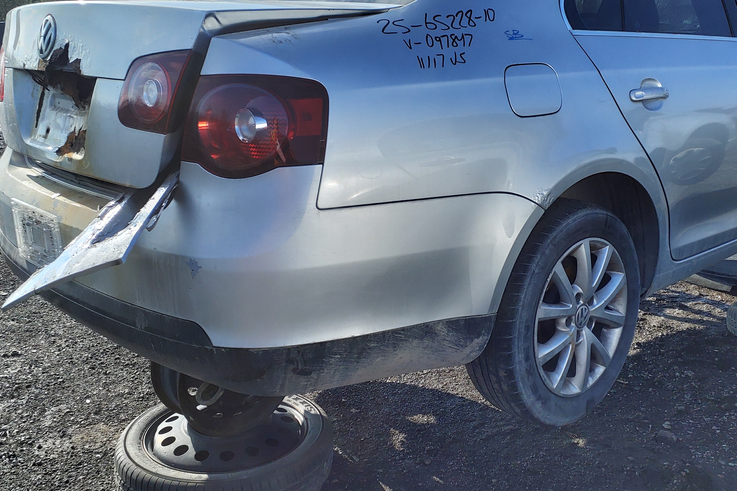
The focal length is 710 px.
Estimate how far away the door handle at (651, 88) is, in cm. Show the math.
Edge pixels: (629, 94), (668, 91)
True size: about 10.5 cm
Size in the image = sqrt((668 - 629)^2 + (94 - 91)^2) = 39 px
Distance from the camera = focal length * true size / size in the image = 710 * 10.5 / 39 = 191.2 cm
